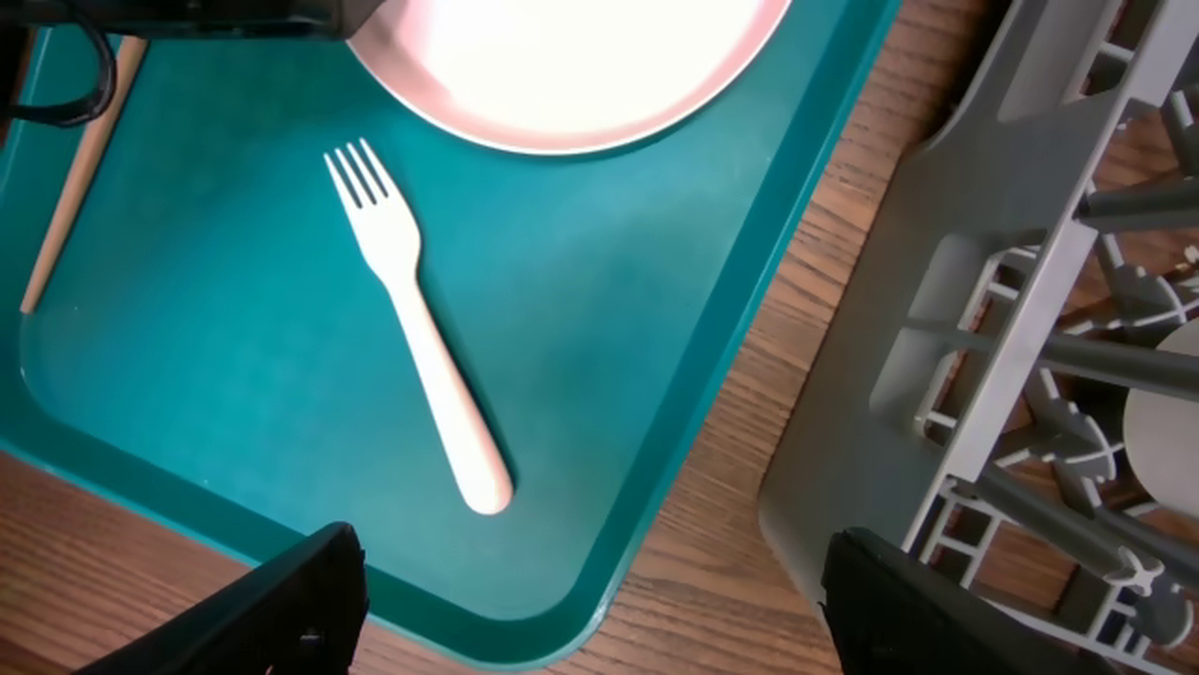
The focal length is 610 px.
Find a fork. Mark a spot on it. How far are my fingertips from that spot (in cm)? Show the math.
Where the fingertips would meet: at (592, 557), depth ≈ 9.5 cm
Fork: at (416, 321), depth ≈ 24.7 cm
Forward = object depth − fingertip depth = 24.7 − 9.5 = 15.2 cm
Right of the fingertips ≈ -7.2 cm
Down from the fingertips ≈ -4.0 cm
Straight-line distance = √(forward² + right² + down²) = √(15.2² + (-7.2)² + (-4.0)²) = 17.3 cm
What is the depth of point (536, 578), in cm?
26.7
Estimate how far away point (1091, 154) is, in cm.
13.9
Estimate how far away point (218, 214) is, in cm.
25.7
